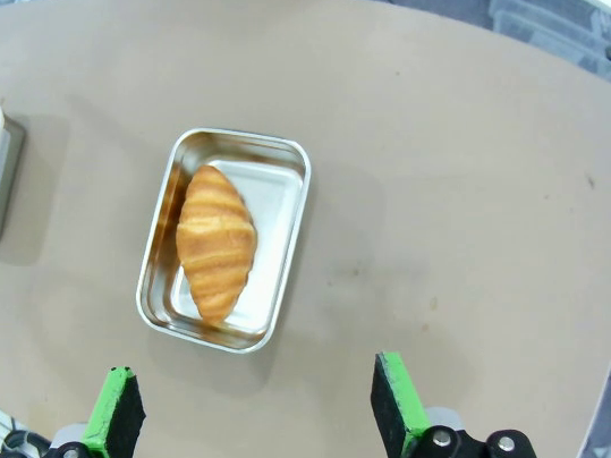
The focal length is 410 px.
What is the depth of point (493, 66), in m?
0.34
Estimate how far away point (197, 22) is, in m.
0.42
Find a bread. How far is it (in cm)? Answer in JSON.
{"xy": [217, 232], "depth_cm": 35.1}
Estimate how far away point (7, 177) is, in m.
0.45
